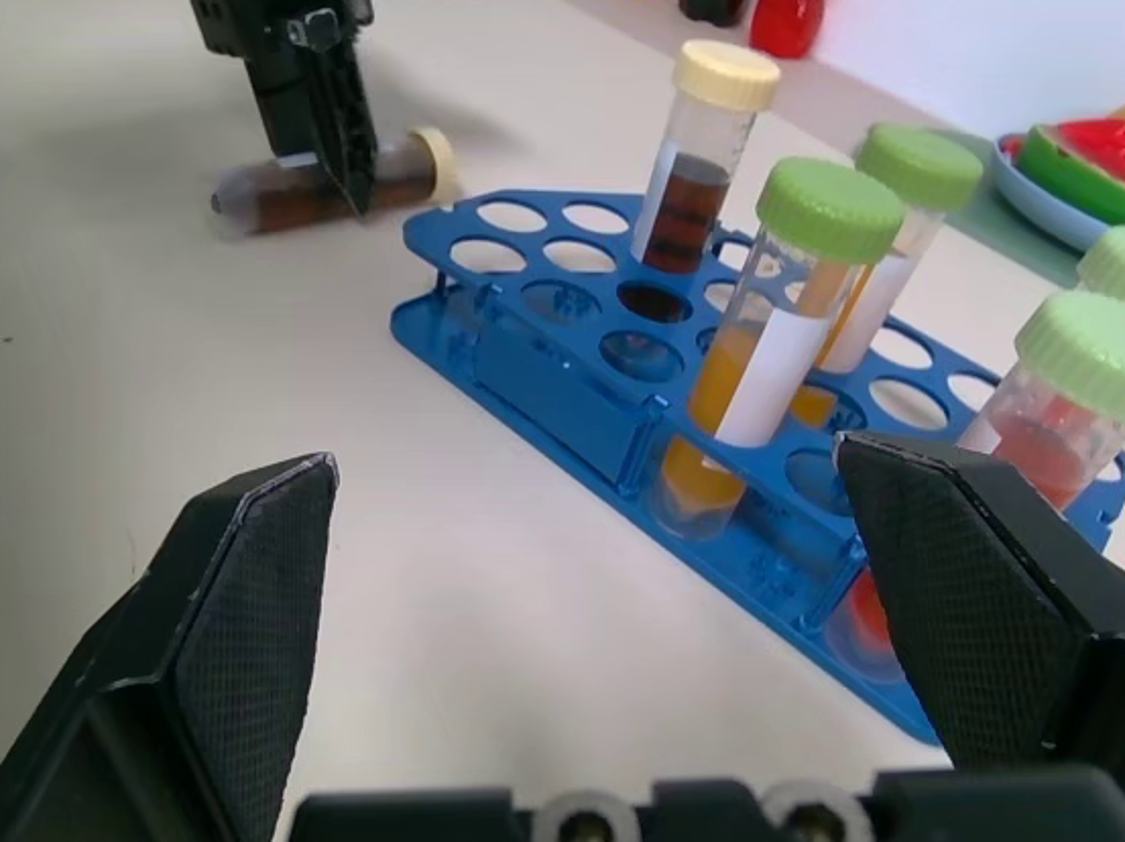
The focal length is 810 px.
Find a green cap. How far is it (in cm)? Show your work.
Pixel: (824, 206)
Endpoints: (768, 182), (892, 239)
Size in the image = sqrt((892 - 768)^2 + (239 - 182)^2) = 136 px
Physical size ≈ 3.2 cm
Depth = focal length * physical size / size in the image = 810 * 3.2 / 136 = 19.1 cm
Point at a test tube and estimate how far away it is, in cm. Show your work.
Pixel: (725, 82)
Endpoints: (661, 269), (735, 46)
Size in the image = sqrt((735 - 661)^2 + (269 - 46)^2) = 235 px
Physical size ≈ 7.7 cm
Depth = focal length * physical size / size in the image = 810 * 7.7 / 235 = 26.5 cm
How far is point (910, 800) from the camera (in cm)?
4.8
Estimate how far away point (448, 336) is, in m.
0.31
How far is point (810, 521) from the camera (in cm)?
22.0
